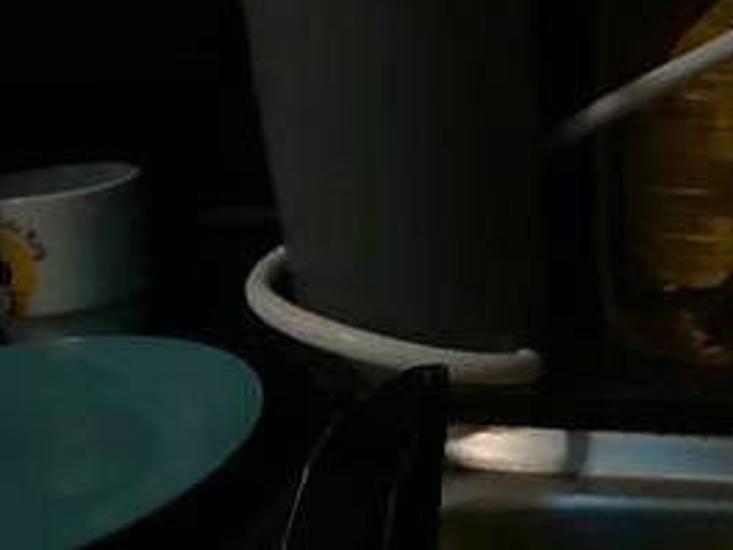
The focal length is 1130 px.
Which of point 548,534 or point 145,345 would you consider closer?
point 548,534

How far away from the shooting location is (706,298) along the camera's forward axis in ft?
1.551

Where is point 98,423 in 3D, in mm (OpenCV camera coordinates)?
(-107, 60, 488)

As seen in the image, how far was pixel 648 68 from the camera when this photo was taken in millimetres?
453

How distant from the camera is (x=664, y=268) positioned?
0.479 metres

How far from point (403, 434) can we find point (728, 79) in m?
0.379

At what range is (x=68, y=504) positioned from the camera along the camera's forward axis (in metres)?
0.440

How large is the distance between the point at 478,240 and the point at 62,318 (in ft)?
0.742

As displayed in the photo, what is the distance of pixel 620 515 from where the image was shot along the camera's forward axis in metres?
0.437

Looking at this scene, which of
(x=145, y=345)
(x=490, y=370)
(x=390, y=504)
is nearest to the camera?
(x=390, y=504)

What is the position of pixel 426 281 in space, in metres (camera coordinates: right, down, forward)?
(0.025, 0.002, 0.454)

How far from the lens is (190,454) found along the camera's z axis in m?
0.446

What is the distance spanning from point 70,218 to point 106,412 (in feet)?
0.366

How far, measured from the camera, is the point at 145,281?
23.40 inches

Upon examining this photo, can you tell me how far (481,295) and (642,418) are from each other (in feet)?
0.274

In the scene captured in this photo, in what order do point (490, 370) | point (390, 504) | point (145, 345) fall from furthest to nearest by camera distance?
point (145, 345) → point (490, 370) → point (390, 504)

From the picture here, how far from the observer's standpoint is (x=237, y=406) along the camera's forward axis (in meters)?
0.460

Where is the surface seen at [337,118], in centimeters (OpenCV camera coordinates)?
(-1.0, -6.1, 44.1)

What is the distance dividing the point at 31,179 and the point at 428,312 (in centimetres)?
25.6

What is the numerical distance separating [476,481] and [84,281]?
0.224 m

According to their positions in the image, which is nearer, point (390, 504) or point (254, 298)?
point (390, 504)

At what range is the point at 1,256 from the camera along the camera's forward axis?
1.858ft
